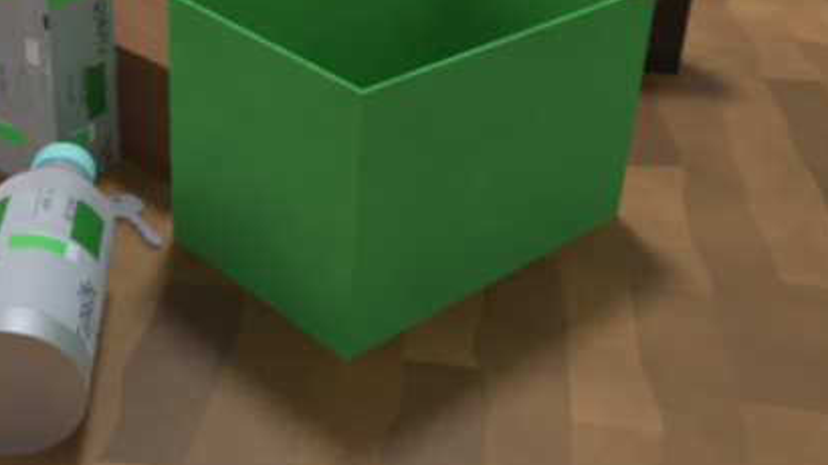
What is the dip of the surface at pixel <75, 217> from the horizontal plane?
34°
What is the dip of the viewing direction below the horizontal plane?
32°
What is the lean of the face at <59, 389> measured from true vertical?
0°
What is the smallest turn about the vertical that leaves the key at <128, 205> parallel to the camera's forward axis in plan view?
39°
